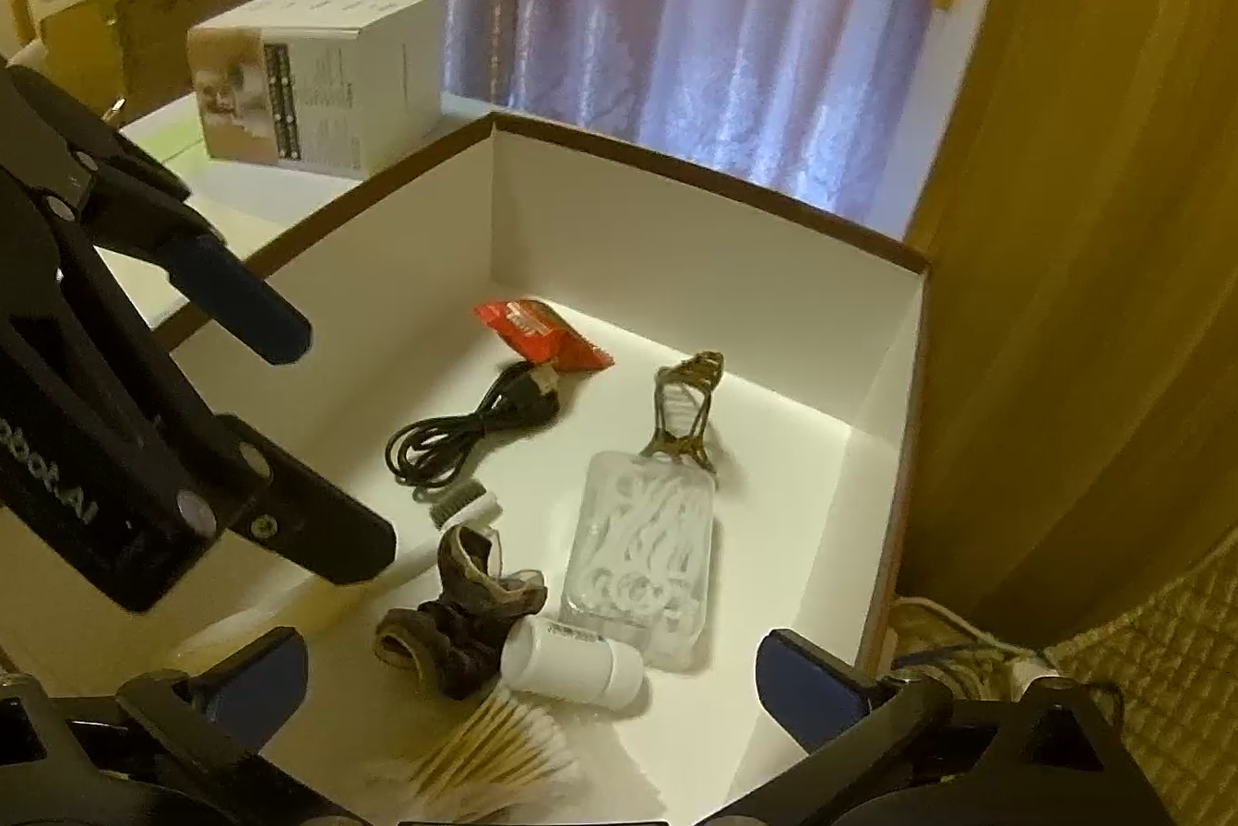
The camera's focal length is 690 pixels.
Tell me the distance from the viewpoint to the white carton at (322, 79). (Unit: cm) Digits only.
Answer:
46
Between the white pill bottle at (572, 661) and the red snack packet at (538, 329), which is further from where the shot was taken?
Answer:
red snack packet
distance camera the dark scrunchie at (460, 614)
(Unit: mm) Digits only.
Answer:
247
